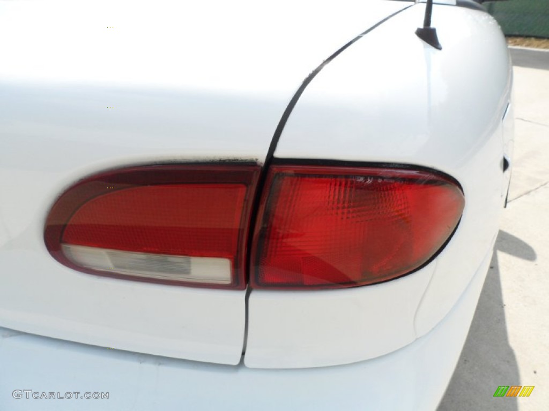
The clear reverse light lens at 152,265 or the red taillight lens at 157,224 bigger?
red taillight lens
Any idea how far the clear reverse light lens at 152,265 is from the red taillight lens at 157,224 (cm)? Number only.
5.4
Find the distance between the red taillight lens at 157,224 and the camera. Report lengths in cm. Number only.
85.5
Estimate depth: the clear reverse light lens at 152,265. Report lengths in cm. Number only.
87.8
